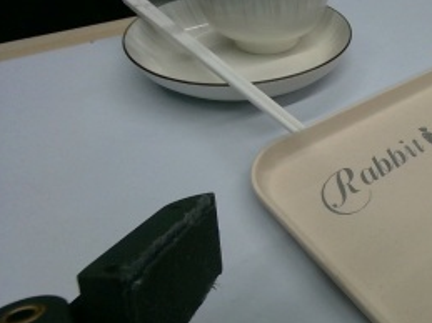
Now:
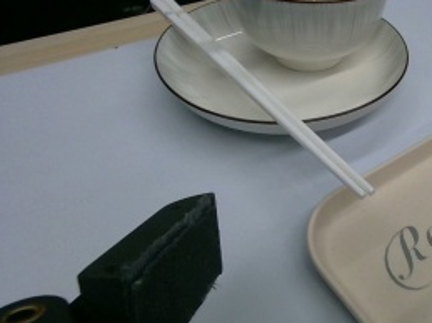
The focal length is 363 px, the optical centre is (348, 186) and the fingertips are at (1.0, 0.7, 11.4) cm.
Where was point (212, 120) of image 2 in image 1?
[173, 89]
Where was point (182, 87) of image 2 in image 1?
[148, 64]
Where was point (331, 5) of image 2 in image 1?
out of view
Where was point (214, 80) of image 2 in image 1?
[179, 63]
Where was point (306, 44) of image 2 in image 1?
[258, 25]
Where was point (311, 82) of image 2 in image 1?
[267, 62]
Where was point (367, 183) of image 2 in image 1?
[307, 131]
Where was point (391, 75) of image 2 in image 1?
[336, 51]
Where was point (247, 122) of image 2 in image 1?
[202, 85]
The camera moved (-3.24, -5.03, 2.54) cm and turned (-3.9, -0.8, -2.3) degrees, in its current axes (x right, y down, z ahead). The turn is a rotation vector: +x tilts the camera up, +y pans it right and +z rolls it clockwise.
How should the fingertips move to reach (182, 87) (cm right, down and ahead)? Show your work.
Same point in image 1: (148, 64)
Lens distortion: small
With the camera's turn undone = (148, 64) rotated by (3.9, 0.8, 2.3) degrees = (155, 29)
Parallax in y = 29 - 87 = -58 px
Pixels from centre = 29 - 186 = -157 px
Depth = (focal length × move down - pixels from centre × move ahead) / parallax = (363 × (-5.03) - (-157) × 2.54) / (-58) = (-1825.89 - (-398.78)) / (-58) = -1427.11 / (-58) = 24.6 cm
Right of the camera = (x - centre x) × depth / focal length = (182 - 348) × 24.6 / 363 = -11.2 cm
Down from the camera = (y - centre y) × depth / focal length = (87 - 186) × 24.6 / 363 = -6.7 cm
From the fingertips = (right, down, depth) - fingertips = (-11.2, -6.7, 24.6) - (1.0, 0.7, 11.4) = (-12.2, -7.4, 13.2) cm
Would closing now pinch that exact spot? no
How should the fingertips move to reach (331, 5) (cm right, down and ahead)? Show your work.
Same point in image 1: out of view, so can't triangulate
Estimated depth ≈ 21.8 cm
Right of the camera ≈ -1.1 cm
Down from the camera ≈ -11.0 cm
From the fingertips = (right, down, depth) - fingertips = (-1.1, -11.0, 21.8) - (1.0, 0.7, 11.4) = (-2.1, -11.7, 10.4) cm
Would closing now pinch that exact spot? no
